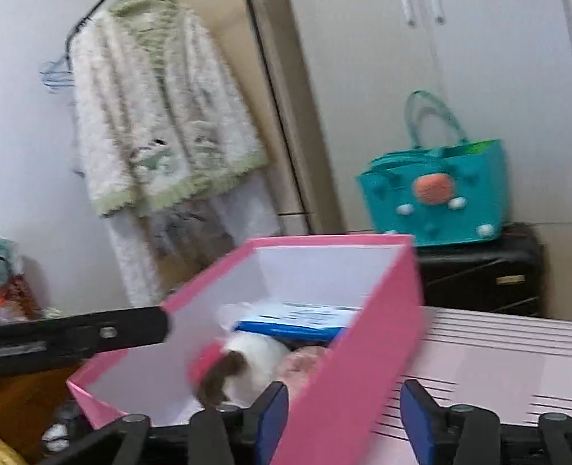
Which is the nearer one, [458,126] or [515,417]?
[515,417]

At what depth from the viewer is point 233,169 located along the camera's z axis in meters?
1.318

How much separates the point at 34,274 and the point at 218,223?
777 mm

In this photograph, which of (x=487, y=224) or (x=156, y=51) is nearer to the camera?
(x=487, y=224)

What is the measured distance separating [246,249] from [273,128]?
952 mm

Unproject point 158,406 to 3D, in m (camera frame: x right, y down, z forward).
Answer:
(-0.129, 0.164, 0.375)

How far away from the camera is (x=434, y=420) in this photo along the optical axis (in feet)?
0.310

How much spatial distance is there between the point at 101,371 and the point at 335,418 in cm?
20.9

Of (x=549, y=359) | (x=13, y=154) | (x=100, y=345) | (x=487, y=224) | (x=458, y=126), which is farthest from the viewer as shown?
(x=13, y=154)

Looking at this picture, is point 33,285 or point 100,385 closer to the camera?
point 100,385

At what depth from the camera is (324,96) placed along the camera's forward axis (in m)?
1.149

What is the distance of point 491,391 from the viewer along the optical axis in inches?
12.26

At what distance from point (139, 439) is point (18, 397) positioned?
52.75 inches

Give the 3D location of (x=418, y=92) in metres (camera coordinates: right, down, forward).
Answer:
(0.322, -0.366, 0.996)

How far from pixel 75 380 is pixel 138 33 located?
112.2cm

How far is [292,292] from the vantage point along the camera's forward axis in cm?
51.4

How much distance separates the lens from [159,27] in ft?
3.794

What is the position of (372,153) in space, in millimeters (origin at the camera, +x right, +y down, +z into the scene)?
(232, -222, 1138)

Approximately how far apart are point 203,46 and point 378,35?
0.553m

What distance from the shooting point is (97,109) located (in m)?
1.044

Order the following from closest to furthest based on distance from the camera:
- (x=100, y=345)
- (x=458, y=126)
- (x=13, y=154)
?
(x=100, y=345), (x=458, y=126), (x=13, y=154)

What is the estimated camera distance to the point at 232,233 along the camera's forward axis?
149.5 centimetres

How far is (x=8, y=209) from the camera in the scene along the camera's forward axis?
137.1 centimetres
